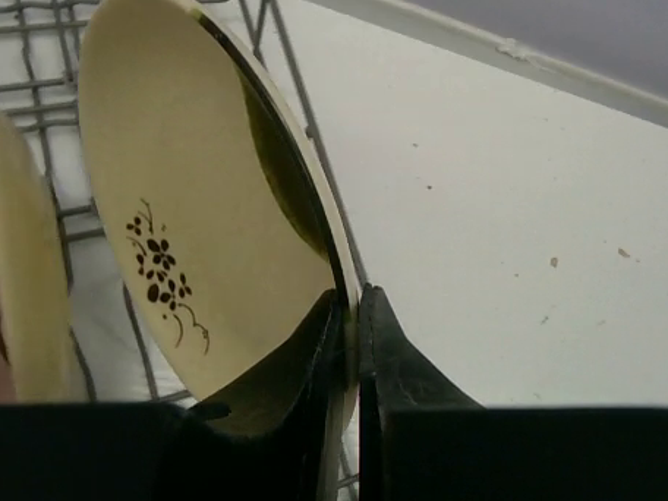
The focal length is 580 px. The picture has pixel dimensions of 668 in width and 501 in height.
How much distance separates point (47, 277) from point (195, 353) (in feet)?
0.199

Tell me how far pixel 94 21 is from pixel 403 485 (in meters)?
0.177

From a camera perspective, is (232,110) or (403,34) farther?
(403,34)

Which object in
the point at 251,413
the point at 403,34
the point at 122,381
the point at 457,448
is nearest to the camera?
the point at 457,448

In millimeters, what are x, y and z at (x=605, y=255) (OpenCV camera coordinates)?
(198, 4, 409)

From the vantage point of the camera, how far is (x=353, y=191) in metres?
0.382

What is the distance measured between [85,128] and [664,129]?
0.443 meters

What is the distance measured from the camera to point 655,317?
0.403 metres

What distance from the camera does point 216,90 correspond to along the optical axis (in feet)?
0.535

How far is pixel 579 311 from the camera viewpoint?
1.283 ft

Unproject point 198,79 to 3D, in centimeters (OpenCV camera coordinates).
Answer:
(-3.8, -4.9, 16.5)

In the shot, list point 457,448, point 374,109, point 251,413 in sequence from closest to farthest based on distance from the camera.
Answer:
1. point 457,448
2. point 251,413
3. point 374,109

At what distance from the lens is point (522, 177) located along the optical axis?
41.4cm

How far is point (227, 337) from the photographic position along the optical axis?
213 millimetres

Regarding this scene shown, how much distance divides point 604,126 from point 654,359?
184mm

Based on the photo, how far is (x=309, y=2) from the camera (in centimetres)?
41.7

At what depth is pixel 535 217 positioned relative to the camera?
1.331 feet

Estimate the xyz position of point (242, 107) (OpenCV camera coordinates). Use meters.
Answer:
(-0.025, -0.039, 0.158)

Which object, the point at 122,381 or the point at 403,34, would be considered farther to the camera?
the point at 403,34

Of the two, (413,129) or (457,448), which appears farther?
(413,129)

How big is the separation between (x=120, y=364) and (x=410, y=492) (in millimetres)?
316

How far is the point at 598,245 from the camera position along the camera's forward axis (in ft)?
1.346

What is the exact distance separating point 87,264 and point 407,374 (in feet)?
0.936
